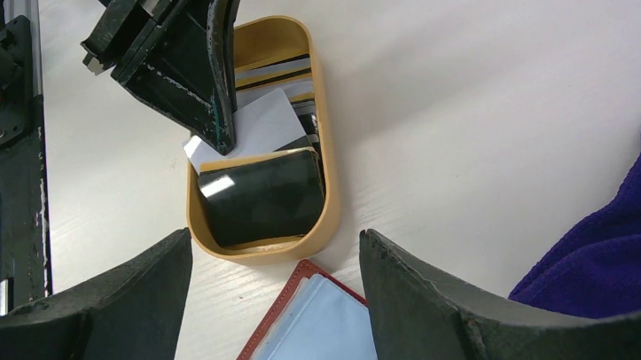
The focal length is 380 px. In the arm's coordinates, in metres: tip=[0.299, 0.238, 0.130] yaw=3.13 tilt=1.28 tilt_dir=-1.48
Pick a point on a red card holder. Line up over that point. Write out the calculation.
Red card holder: pixel (304, 270)
Where the gripper would land: (331, 279)
Error right in the image ≈ -0.019 m
Error up in the image ≈ 0.008 m
Image right, in the arm's axes = (cos(yaw), sin(yaw)) = (cos(3.13), sin(3.13)) = (-1.000, 0.012)
Image up, in the arm's axes = (-sin(yaw), cos(yaw)) = (-0.012, -1.000)
Move = error right * image right + error up * image up = -0.019 * (-1.000, 0.012) + 0.008 * (-0.012, -1.000) = (0.019, -0.008) m
Target = tip + move = (0.299, 0.238) + (0.019, -0.008) = (0.318, 0.230) m
Distance to move = sqrt(0.019^2 + (-0.008)^2) = 0.021 m
Lined up before moving (within 0.02 m)? 0.021 >= 0.02, so no
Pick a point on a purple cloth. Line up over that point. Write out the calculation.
Purple cloth: pixel (591, 279)
Where the gripper would land: (331, 279)
Error right in the image ≈ 0.137 m
Error up in the image ≈ -0.008 m
Image right, in the arm's axes = (cos(yaw), sin(yaw)) = (cos(3.13), sin(3.13)) = (-1.000, 0.012)
Image up, in the arm's axes = (-sin(yaw), cos(yaw)) = (-0.012, -1.000)
Move = error right * image right + error up * image up = 0.137 * (-1.000, 0.012) + (-0.008) * (-0.012, -1.000) = (-0.137, 0.010) m
Target = tip + move = (0.299, 0.238) + (-0.137, 0.010) = (0.162, 0.248) m
Distance to move = sqrt((-0.137)^2 + 0.010^2) = 0.137 m
Lined up before moving (within 0.02 m)? 0.137 >= 0.02, so no
